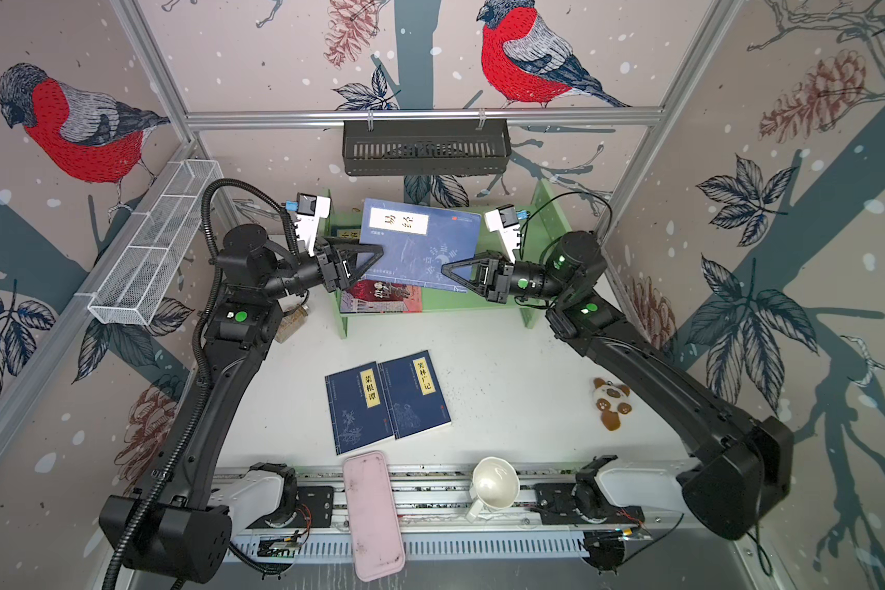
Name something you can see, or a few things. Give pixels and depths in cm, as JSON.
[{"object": "white ceramic mug", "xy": [495, 484], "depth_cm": 75.9}, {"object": "pink pencil case", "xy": [371, 500], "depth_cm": 73.1}]
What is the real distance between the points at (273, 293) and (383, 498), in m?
0.47
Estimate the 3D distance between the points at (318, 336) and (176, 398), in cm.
37.0
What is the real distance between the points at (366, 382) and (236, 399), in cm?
46.0
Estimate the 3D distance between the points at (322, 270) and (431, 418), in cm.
47.5
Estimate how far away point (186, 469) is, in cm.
39.6
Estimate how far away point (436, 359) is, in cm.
94.9
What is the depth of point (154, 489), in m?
0.38
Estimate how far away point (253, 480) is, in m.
0.60
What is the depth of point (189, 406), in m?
0.43
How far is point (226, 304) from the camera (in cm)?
53.2
